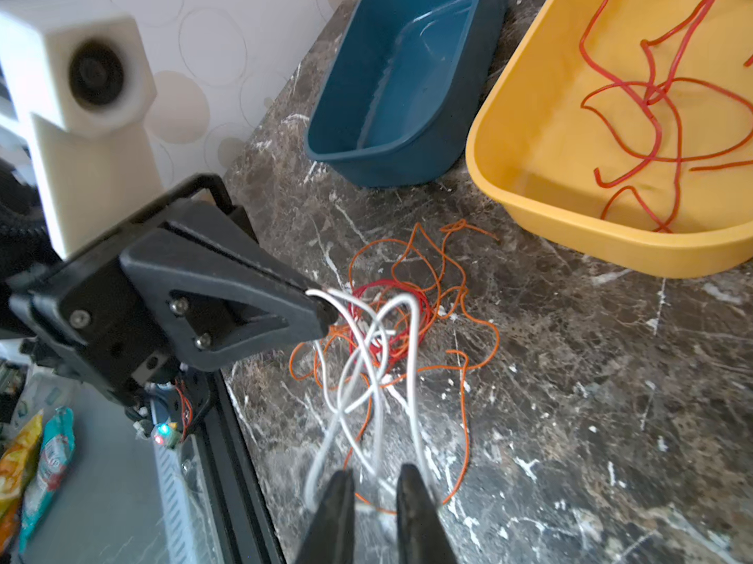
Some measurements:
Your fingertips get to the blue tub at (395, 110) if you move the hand three centimetres right, eight centimetres up and thirty-six centimetres forward.
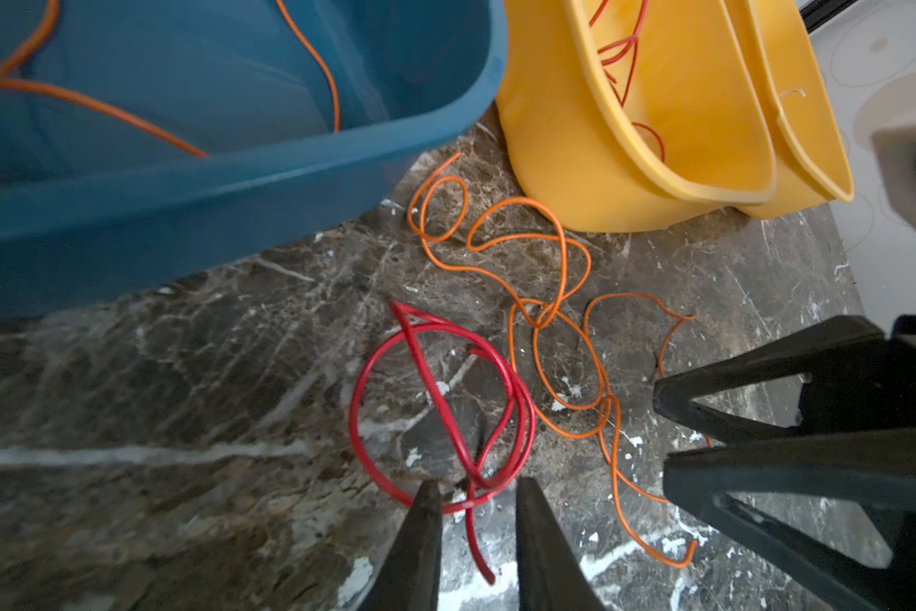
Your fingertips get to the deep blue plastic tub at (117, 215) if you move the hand five centimetres left, eight centimetres up and two centimetres back.
